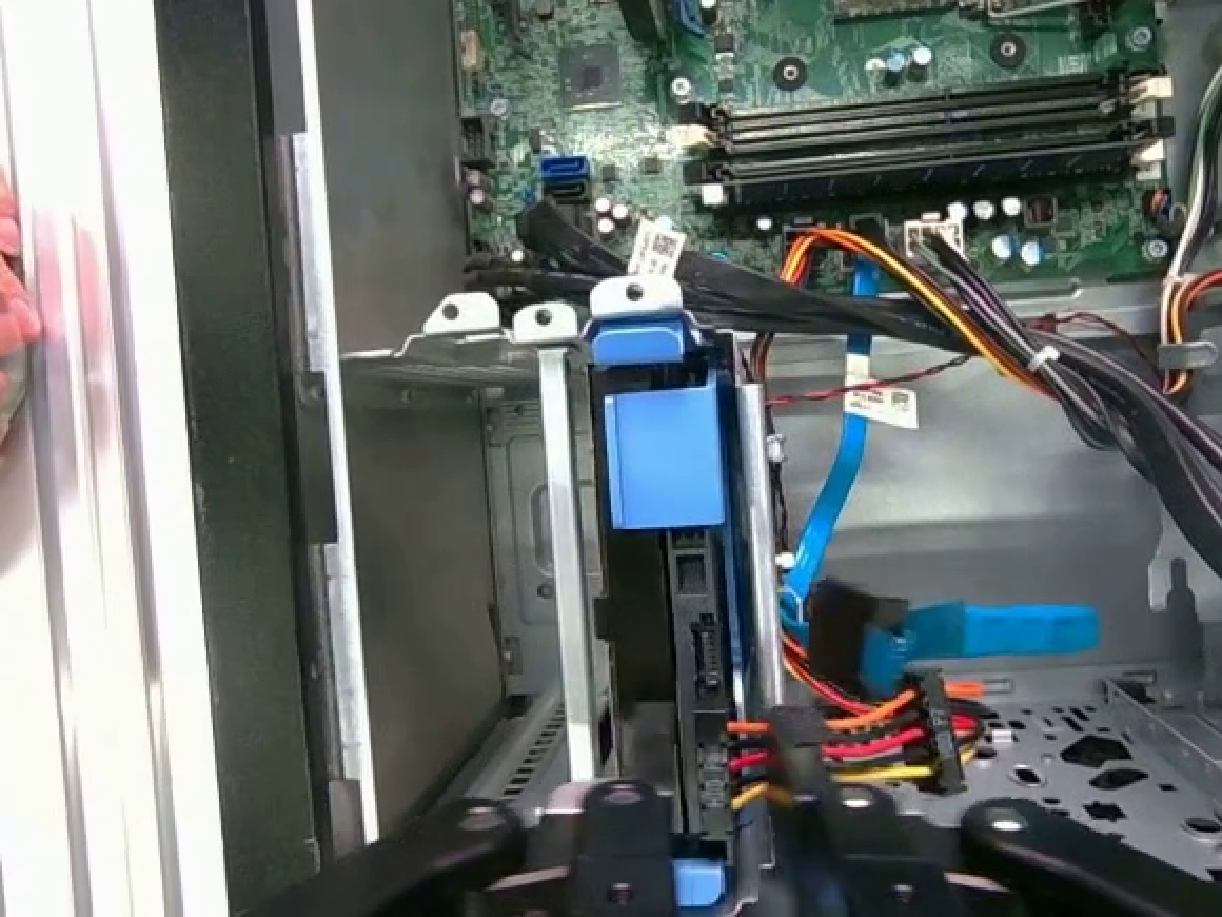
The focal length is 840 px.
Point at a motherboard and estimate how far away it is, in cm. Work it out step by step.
Location: (738, 74)
Endpoints: (460, 94), (1168, 94)
Span in the image = 1168 − 460 = 708 px
Physical span ≈ 24.0 cm
Distance = focal length × physical span / span in the image = 840 × 24.0 / 708 = 28.5 cm
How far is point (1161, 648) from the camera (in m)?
0.30
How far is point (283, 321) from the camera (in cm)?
15.2
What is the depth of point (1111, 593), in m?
0.30
